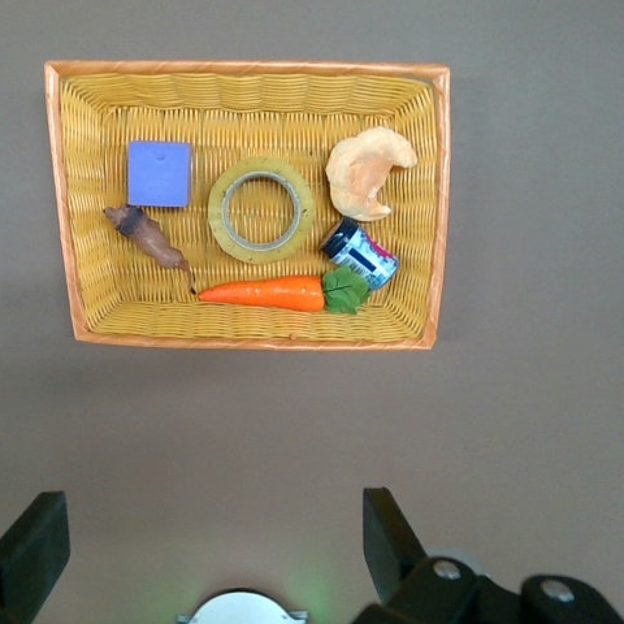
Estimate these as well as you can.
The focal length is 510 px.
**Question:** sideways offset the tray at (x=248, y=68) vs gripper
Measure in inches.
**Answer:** Right by 0.5 inches.

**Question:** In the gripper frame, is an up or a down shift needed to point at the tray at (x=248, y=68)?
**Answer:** Up.

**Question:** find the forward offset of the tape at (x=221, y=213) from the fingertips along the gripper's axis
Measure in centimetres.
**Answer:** 37.6 centimetres.

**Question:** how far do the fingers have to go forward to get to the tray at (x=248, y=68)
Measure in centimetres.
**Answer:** 34.6 centimetres.

